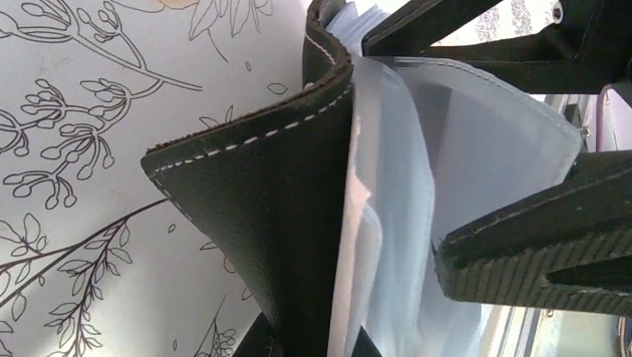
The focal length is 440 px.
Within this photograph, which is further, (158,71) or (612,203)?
(158,71)

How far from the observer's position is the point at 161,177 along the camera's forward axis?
0.230 feet

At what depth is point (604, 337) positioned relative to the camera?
577 millimetres

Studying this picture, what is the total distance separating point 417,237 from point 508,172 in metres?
0.028

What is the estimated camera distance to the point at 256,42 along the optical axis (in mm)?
153

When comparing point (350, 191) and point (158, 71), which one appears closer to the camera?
point (350, 191)

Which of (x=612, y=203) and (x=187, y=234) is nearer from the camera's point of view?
(x=612, y=203)

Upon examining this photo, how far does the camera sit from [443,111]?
0.104 metres

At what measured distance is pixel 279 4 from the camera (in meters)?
0.162

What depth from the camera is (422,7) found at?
0.332ft

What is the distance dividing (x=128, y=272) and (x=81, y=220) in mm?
19

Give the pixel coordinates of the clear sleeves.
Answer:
(395, 241)

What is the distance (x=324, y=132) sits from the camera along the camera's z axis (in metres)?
0.069

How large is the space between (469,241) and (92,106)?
0.096 m

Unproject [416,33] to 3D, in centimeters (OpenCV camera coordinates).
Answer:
(2.4, -3.5, 10.5)

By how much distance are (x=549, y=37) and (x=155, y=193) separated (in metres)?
0.123

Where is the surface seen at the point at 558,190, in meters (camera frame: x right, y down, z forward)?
(0.035, 0.002, 0.063)

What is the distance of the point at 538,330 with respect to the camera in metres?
0.366
